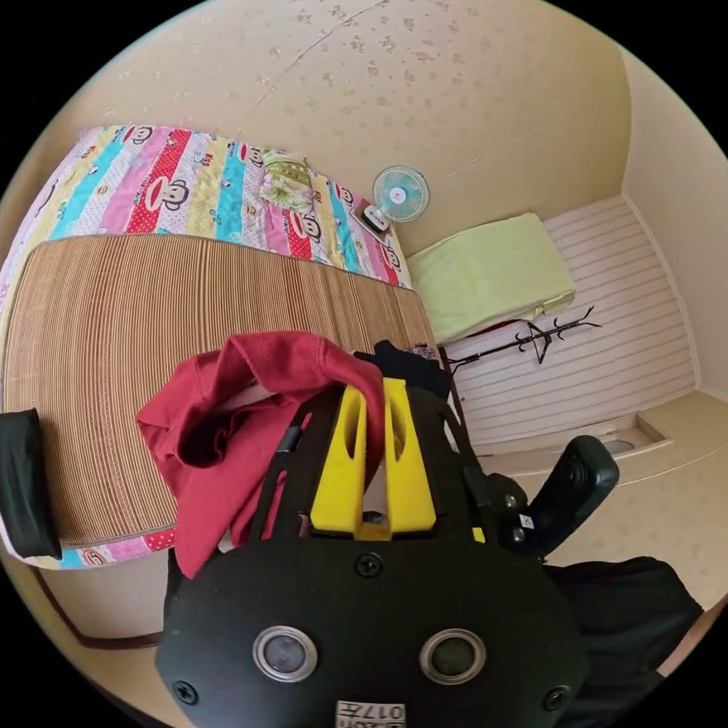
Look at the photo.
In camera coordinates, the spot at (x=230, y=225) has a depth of 69 cm.
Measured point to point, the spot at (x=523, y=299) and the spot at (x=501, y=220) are 82 cm apart.
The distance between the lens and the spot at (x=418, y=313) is 143 cm.
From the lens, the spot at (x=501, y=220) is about 179 cm away.
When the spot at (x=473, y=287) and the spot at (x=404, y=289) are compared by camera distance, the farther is the spot at (x=473, y=287).
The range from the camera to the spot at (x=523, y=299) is 179 cm.
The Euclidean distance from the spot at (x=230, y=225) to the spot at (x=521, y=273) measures 222 cm.
